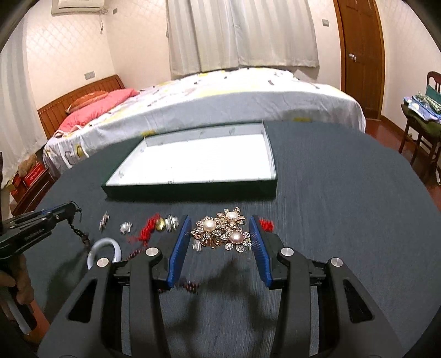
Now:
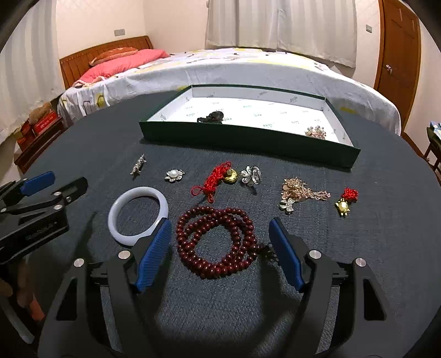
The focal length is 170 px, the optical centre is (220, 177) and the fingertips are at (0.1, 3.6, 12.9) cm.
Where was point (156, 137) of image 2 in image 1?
[115, 196]
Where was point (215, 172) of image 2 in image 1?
[149, 223]
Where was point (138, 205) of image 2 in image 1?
[104, 251]
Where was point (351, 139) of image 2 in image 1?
[275, 167]
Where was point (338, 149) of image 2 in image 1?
[255, 184]
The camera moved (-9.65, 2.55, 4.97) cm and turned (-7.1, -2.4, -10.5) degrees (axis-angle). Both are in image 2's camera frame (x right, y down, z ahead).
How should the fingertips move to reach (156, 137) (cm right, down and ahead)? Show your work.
Match in image 1: (115, 196)
Lens distortion: too large to triangulate
Depth by eye ≈ 25.3 cm
Right of the camera ≈ -10.3 cm
Down from the camera ≈ -6.5 cm
From the fingertips = (right, down, depth) − fingertips = (-10.3, -6.5, 25.3) − (0.1, 3.6, 12.9) = (-10.4, -10.1, 12.4) cm
Between the fingers? no
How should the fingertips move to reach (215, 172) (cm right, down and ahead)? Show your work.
Match in image 1: (149, 223)
Lens distortion: too large to triangulate
Depth by eye ≈ 18.7 cm
Right of the camera = (x − centre x) × depth / focal length = (215 − 220) × 18.7 / 170 = -0.6 cm
Down from the camera = (y − centre y) × depth / focal length = (172 − 177) × 18.7 / 170 = -0.6 cm
From the fingertips = (right, down, depth) − fingertips = (-0.6, -0.6, 18.7) − (0.1, 3.6, 12.9) = (-0.7, -4.2, 5.8) cm
Between the fingers? no
